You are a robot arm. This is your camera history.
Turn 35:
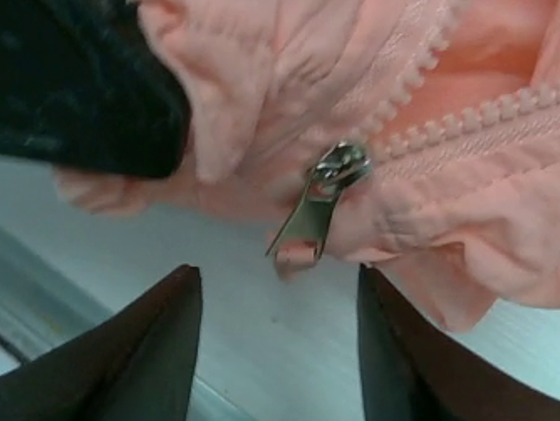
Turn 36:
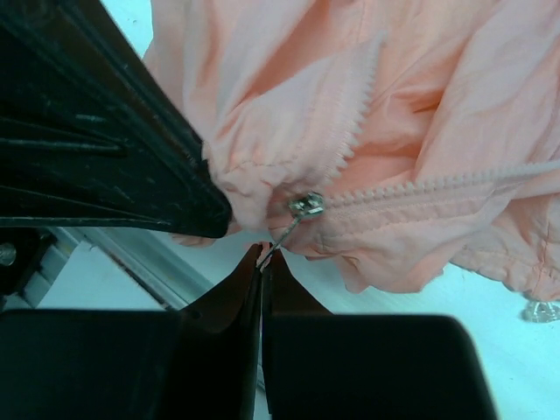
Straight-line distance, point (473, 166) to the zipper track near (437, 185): 4 centimeters.
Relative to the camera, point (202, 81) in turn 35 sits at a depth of 9 centimeters.
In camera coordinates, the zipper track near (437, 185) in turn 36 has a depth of 13 centimeters.
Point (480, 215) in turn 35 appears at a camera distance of 13 centimeters.
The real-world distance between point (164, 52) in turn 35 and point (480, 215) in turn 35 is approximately 7 centimeters.
